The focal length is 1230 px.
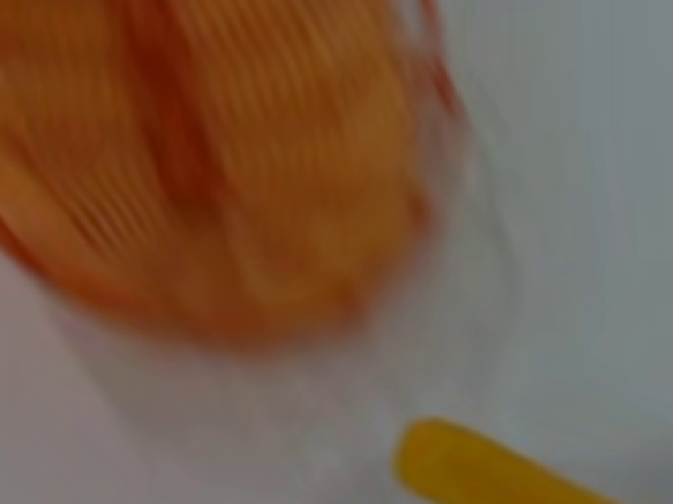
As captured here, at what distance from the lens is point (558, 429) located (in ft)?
0.979

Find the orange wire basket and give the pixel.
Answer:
(153, 47)

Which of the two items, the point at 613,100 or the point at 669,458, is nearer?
the point at 669,458

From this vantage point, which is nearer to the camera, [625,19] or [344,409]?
[344,409]

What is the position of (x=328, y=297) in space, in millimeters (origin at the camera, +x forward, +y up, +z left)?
(306, -11, 2)

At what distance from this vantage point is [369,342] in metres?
0.303

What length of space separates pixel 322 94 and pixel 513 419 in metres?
0.100

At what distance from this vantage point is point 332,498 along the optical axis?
283 mm

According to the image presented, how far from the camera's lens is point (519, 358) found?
306 millimetres

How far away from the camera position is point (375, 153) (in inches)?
12.76

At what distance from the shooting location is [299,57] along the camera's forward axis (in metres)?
0.334

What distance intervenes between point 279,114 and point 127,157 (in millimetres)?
41

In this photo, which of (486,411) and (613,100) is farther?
(613,100)

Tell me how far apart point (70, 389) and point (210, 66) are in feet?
0.313

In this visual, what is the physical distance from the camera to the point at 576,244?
32.4 cm

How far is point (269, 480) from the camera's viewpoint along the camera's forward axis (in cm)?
28.4

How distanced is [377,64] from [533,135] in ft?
0.157

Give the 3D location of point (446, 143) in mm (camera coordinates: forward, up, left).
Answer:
(334, 30, -30)
